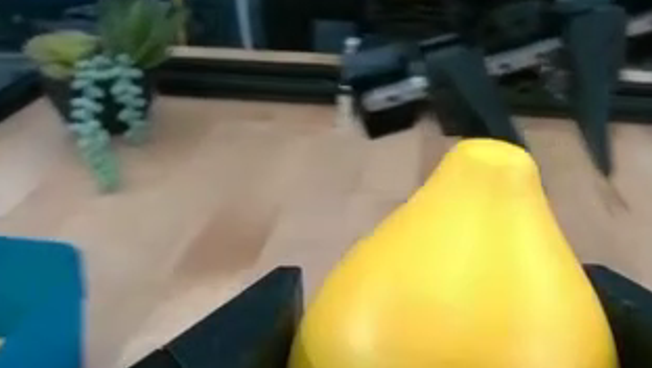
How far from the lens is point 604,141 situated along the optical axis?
0.309m

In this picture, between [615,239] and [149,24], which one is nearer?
[615,239]

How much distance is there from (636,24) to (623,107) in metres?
0.320

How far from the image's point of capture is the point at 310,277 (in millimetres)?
411

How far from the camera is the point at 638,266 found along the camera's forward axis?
0.414 m

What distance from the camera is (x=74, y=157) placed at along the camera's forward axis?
568 mm

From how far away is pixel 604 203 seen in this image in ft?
1.604

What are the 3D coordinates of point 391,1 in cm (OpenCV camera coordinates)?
(6.2, -16.8, 62.1)

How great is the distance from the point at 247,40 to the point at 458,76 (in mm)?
731

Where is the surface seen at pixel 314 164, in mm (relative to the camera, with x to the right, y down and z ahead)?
(-8, -16, 553)

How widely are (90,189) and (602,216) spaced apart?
0.377m

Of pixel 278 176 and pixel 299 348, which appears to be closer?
pixel 299 348

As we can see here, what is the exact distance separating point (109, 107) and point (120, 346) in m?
0.271

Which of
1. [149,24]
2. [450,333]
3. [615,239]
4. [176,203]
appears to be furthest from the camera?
[149,24]

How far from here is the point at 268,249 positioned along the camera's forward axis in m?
0.439

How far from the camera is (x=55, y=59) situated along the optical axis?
1.904ft

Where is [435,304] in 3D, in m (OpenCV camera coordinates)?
(0.011, 0.012, 0.066)

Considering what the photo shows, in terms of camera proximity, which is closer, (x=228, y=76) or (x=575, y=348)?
(x=575, y=348)

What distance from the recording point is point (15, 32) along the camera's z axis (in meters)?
3.426

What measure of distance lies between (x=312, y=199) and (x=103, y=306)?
16.8cm

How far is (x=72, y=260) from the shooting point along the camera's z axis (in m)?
0.312

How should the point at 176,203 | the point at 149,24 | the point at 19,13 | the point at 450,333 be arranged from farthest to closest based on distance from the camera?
the point at 19,13 → the point at 149,24 → the point at 176,203 → the point at 450,333

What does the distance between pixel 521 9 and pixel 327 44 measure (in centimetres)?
67.8
